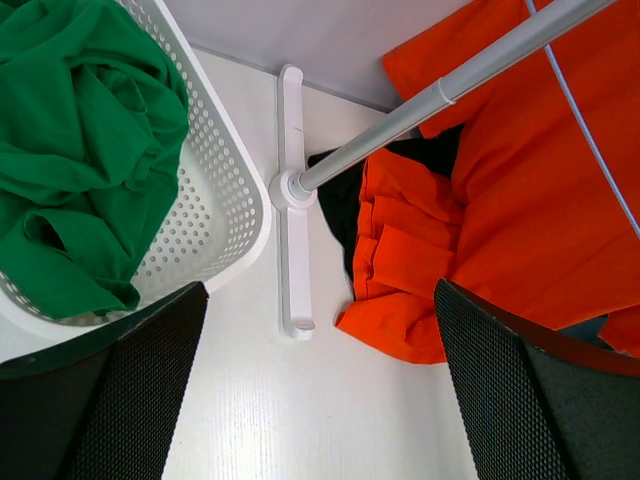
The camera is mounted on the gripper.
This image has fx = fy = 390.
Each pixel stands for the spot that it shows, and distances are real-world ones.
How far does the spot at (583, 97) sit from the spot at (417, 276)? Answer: 0.285 m
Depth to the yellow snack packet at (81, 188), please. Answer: This image doesn't seem to have a yellow snack packet in it.
